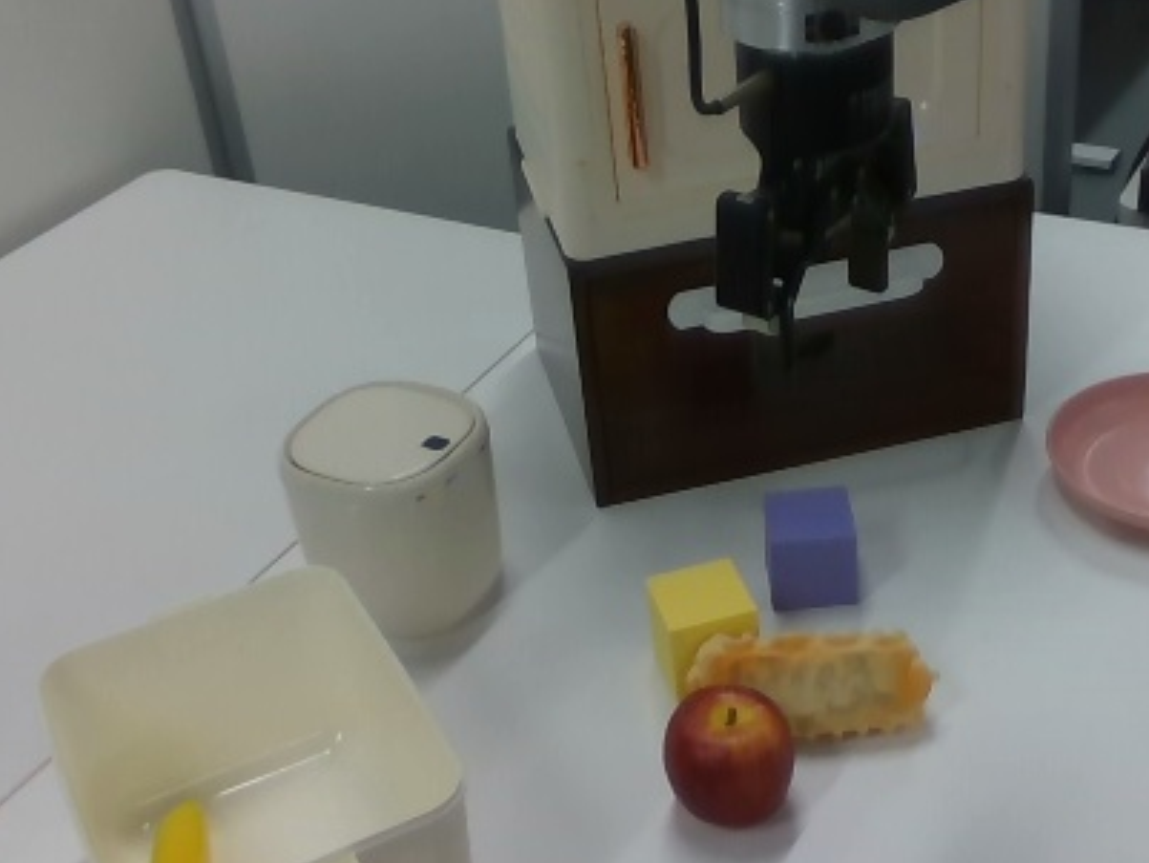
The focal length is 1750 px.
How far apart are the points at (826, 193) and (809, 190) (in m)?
0.009
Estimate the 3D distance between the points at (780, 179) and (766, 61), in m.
0.059
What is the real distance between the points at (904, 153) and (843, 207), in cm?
5.8
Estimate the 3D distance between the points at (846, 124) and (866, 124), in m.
0.011
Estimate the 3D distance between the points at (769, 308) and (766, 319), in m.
0.024
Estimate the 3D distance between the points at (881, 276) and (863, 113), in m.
0.140
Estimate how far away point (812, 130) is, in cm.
81.5
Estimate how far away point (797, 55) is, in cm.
83.7
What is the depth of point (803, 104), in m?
0.809
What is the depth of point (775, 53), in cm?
82.3
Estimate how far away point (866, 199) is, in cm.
89.7
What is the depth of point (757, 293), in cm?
83.2
